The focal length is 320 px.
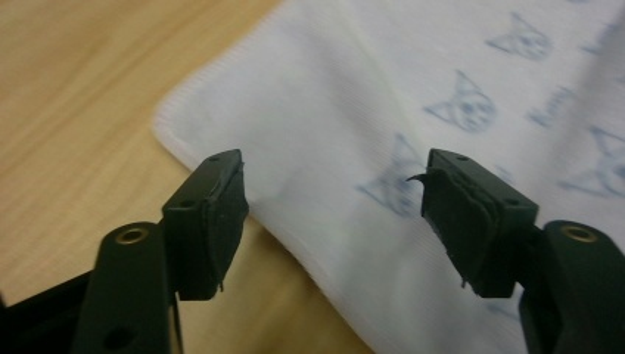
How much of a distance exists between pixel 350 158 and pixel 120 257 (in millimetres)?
79

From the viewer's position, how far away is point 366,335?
0.093 meters

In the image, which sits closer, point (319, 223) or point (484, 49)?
point (319, 223)

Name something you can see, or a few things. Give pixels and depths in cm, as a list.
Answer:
- cloth [354, 95]: 13.1 cm

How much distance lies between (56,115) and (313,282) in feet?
0.420

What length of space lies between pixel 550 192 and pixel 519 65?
70 mm

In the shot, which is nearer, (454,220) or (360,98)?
(454,220)

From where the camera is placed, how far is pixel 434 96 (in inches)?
5.67

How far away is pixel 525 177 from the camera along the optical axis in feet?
0.401

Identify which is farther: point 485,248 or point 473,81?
point 473,81

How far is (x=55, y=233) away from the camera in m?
0.116

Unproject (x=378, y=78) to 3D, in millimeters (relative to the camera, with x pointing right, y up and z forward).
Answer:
(28, 43, 139)

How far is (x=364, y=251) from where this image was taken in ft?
0.337

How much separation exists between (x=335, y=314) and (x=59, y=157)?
12.3 cm

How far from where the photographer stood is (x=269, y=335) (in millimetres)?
106

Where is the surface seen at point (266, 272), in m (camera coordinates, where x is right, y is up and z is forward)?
(-0.017, -0.034, 0.114)

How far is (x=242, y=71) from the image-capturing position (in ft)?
0.480

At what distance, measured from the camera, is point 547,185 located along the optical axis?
0.398 feet
